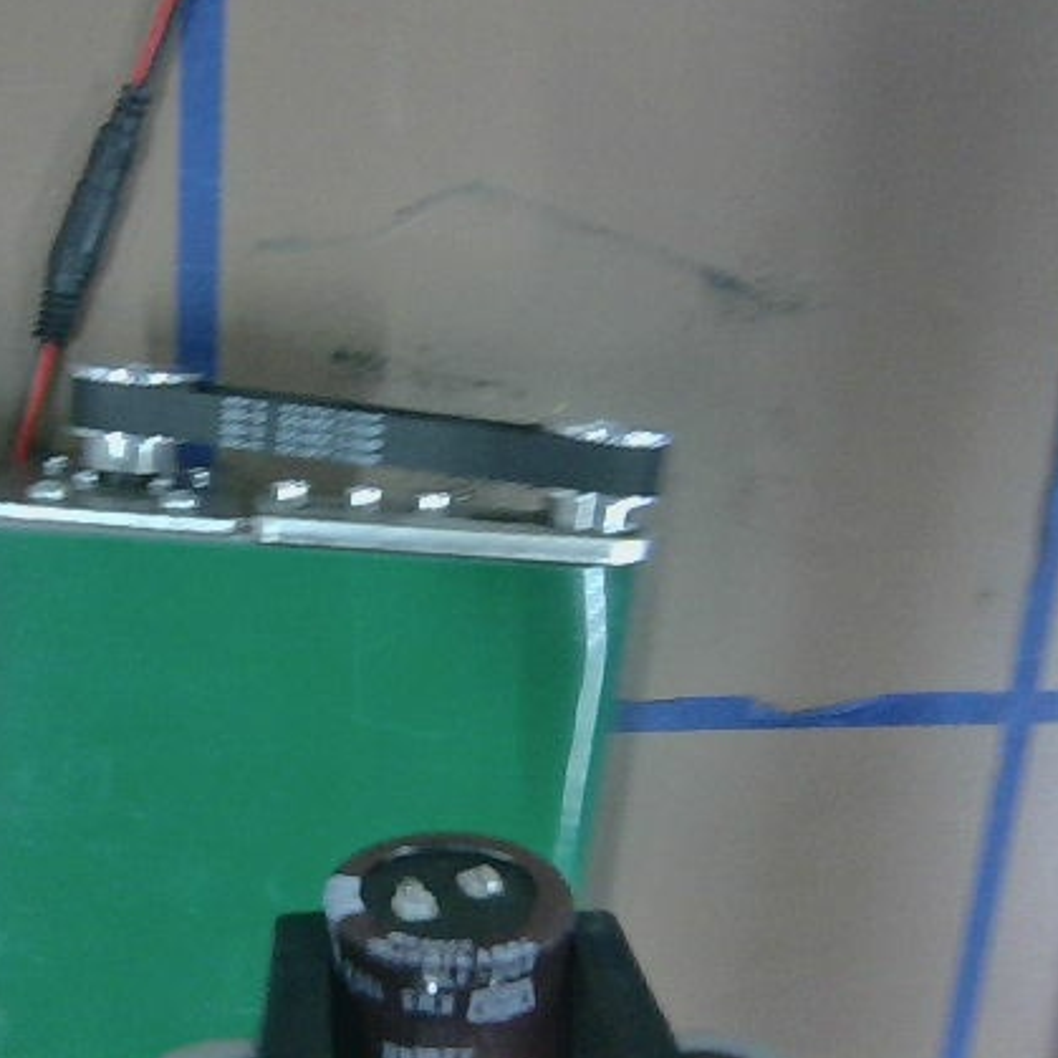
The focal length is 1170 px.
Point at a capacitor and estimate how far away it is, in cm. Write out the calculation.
Position in the image: (448, 925)
Endpoints: (337, 996), (569, 996)
Apparent size = 569 − 337 = 232 px
Physical size ≈ 2.7 cm
Depth = focal length × physical size ÷ apparent size = 1170 × 2.7 ÷ 232 = 13.6 cm
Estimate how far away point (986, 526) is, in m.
0.303
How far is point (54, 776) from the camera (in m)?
0.213
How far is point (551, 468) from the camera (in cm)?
22.0
